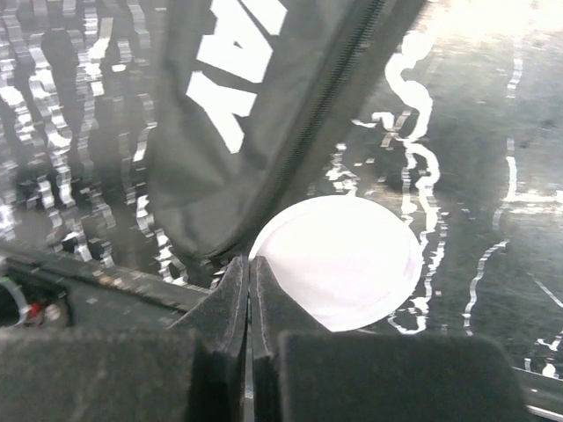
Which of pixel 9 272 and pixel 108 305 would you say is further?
pixel 9 272

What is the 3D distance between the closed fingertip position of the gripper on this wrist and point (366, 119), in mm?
145

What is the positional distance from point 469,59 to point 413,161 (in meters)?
0.064

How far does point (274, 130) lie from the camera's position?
0.871 ft

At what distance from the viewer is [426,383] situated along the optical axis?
31mm

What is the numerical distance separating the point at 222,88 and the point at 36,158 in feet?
0.832

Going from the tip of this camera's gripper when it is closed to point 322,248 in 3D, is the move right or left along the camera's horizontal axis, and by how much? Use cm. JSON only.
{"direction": "right", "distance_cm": 2.7}

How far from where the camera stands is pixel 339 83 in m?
0.246

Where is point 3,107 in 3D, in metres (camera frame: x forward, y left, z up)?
(0.389, 0.302, 0.112)

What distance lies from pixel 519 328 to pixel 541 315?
15mm

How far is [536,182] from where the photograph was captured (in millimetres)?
223

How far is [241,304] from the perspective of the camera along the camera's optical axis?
94 millimetres

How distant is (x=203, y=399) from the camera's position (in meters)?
0.043

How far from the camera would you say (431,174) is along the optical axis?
24.4 centimetres

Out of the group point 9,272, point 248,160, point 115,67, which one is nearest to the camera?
point 248,160

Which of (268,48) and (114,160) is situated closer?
(268,48)

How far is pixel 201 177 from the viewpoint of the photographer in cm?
29.8

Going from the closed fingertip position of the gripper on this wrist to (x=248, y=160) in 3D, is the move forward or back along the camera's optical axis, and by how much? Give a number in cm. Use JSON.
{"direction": "forward", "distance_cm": 13.1}

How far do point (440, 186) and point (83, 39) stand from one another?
1.029 ft

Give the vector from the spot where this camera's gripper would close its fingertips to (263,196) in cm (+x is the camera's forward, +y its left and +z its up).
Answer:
(13.0, 0.1, 3.2)

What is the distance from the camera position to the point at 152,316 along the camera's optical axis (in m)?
0.394

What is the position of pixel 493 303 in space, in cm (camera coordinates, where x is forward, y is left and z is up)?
(25.2, -13.6, -6.0)

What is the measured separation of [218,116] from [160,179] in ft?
0.251

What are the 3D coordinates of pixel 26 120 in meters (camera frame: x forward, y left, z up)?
(0.380, 0.268, 0.095)

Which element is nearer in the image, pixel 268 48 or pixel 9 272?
pixel 268 48

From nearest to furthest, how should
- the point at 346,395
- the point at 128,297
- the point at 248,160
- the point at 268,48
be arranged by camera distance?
the point at 346,395 < the point at 268,48 < the point at 248,160 < the point at 128,297

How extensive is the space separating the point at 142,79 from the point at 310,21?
149 mm
